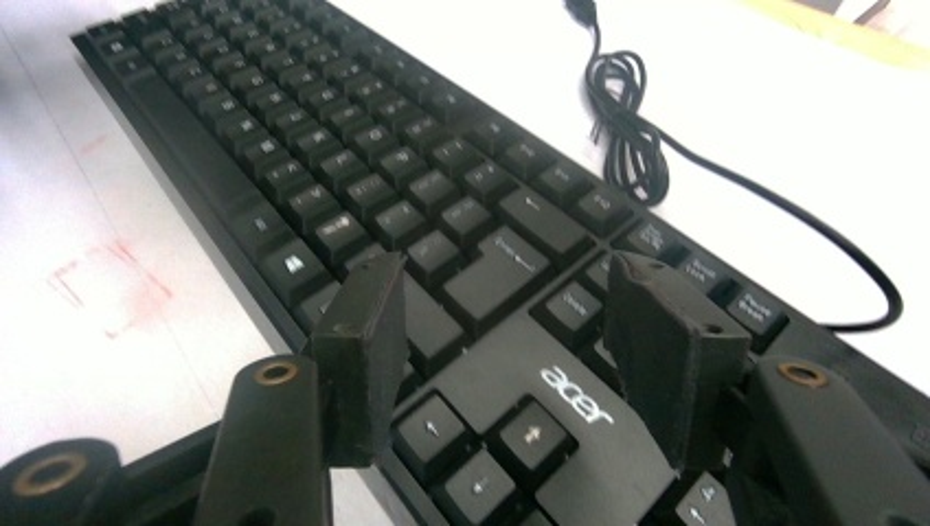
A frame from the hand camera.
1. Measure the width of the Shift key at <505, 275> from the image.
The width across the Shift key at <505, 275> works out to 2.0 centimeters.
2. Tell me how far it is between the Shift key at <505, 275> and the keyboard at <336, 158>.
As the crow flies, the Shift key at <505, 275> to the keyboard at <336, 158> is 8.5 centimeters.
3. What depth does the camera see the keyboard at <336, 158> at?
In this image, the depth of the keyboard at <336, 158> is roughly 18.8 centimeters.
